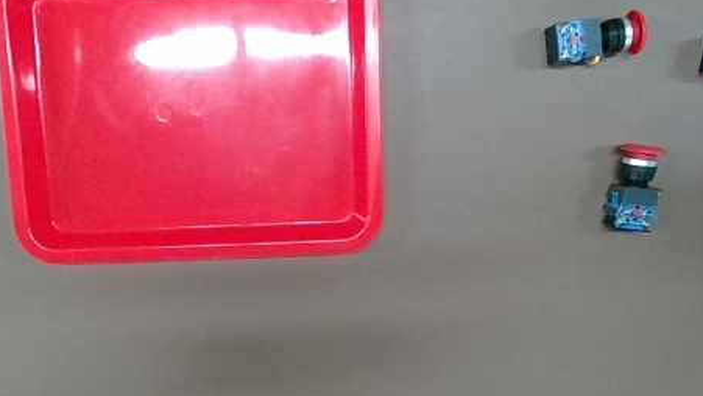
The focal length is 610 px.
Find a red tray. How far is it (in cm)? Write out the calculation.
Location: (190, 97)
Edges: (3, 112), (380, 99)
Apparent span = sqrt((380 - 3)**2 + (112 - 99)**2) = 377 px
Physical span ~ 33.0 cm
Distance from the camera = focal length * physical span / apparent span = 610 * 33.0 / 377 = 53.4 cm
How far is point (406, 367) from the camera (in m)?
0.592
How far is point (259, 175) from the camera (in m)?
0.565
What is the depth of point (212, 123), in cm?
55.7
